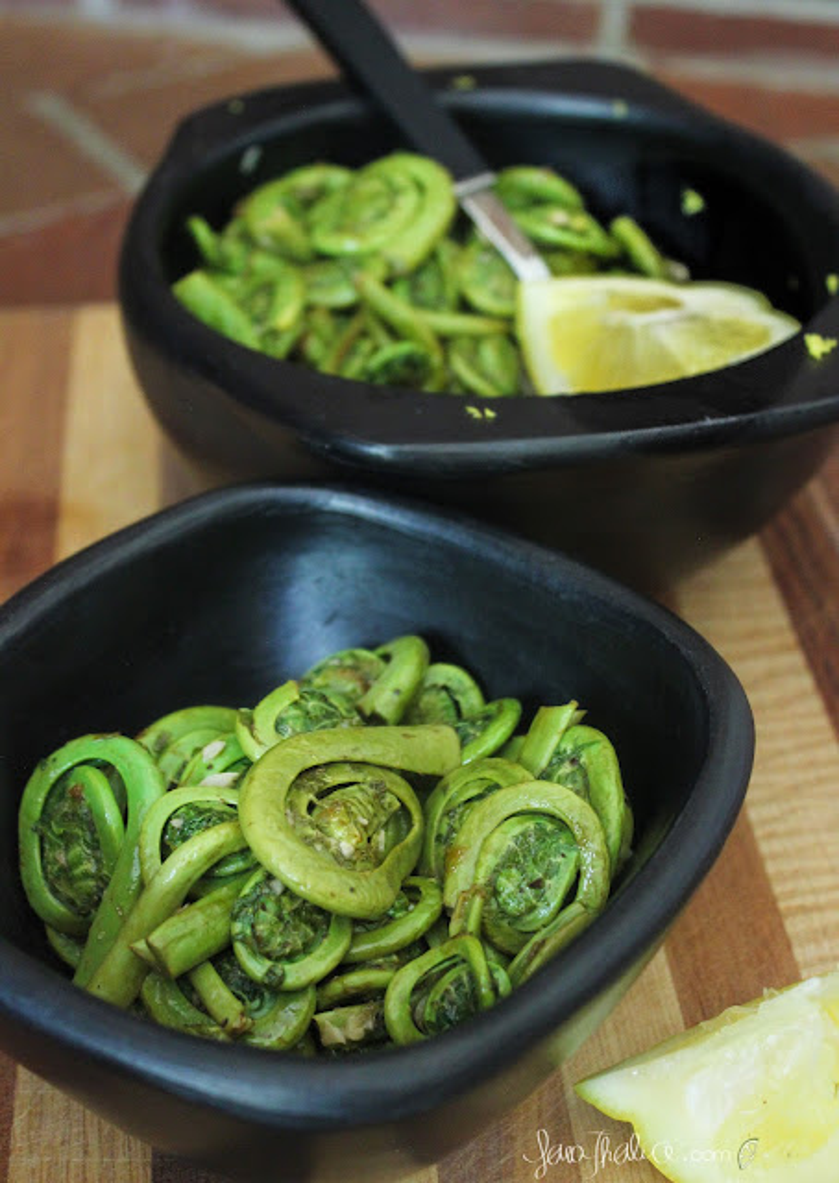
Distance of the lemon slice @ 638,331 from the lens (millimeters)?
It's roughly 521 mm from the lens.
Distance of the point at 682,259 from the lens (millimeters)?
It's roughly 589 mm from the lens.
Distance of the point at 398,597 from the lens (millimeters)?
It's roughly 485 mm from the lens.
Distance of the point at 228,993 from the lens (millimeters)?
It's roughly 415 mm from the lens.
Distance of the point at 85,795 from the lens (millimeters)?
It's roughly 440 mm from the lens.
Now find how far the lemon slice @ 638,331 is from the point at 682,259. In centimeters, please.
7.5 cm
